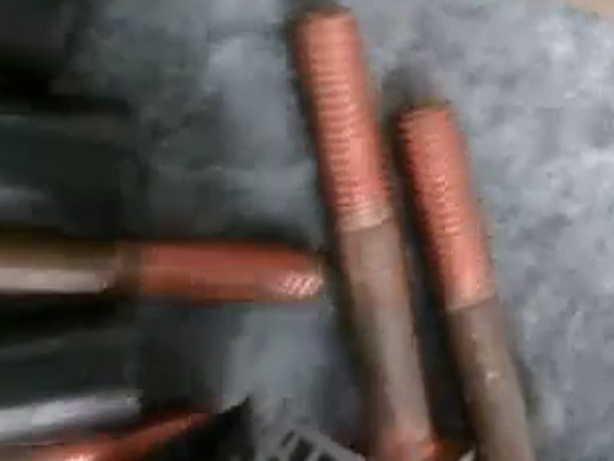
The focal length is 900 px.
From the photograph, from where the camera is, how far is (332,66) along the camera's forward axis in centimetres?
12.5

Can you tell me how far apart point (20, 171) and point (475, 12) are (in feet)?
0.228

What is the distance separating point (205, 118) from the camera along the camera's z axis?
0.419 feet

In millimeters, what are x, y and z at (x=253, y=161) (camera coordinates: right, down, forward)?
(-8, -10, 131)

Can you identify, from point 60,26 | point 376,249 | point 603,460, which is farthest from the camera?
point 603,460

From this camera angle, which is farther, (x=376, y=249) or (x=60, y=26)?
(x=376, y=249)

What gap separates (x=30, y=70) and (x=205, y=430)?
52 mm

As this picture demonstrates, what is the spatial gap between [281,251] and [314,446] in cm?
2.9

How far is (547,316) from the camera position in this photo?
0.149 metres

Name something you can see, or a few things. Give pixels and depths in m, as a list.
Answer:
- copper-coloured threaded bolts (350, 223): 0.129 m

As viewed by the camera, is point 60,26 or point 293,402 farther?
point 293,402

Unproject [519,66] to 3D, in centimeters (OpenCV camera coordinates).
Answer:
(3.2, -2.5, 13.9)

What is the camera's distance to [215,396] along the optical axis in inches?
5.41

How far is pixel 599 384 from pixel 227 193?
0.073m

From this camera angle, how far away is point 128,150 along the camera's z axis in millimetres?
114

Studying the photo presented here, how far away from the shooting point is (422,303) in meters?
0.139

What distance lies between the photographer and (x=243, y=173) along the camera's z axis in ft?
0.429

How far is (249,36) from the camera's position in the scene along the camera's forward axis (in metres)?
0.127
